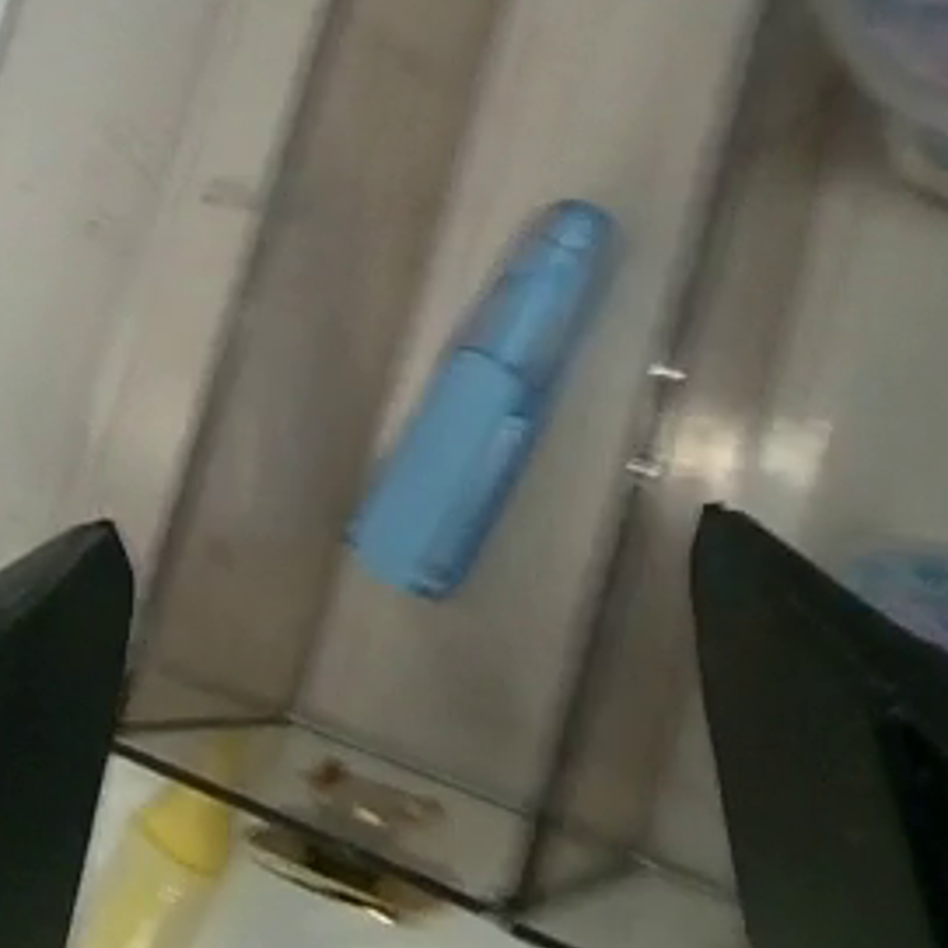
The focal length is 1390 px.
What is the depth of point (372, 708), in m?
0.280
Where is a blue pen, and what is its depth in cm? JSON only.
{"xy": [463, 449], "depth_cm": 26.8}
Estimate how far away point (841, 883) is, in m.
0.093
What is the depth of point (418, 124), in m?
0.284
